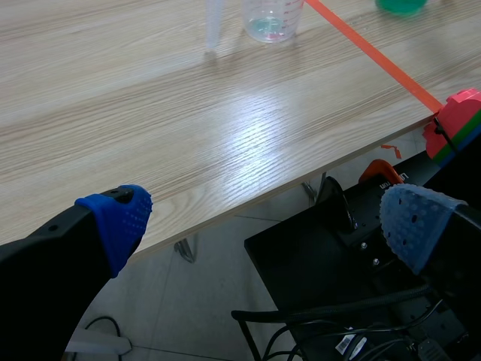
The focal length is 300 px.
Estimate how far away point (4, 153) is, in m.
0.30
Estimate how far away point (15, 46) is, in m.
0.39
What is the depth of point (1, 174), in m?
0.29
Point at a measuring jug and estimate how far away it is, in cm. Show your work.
Pixel: (271, 20)
Edges: (243, 21), (298, 21)
Span in pixels = 298 - 243 = 55 px
Physical span: about 7.2 cm
Distance from the camera = focal length * physical span / span in pixels = 300 * 7.2 / 55 = 39.3 cm
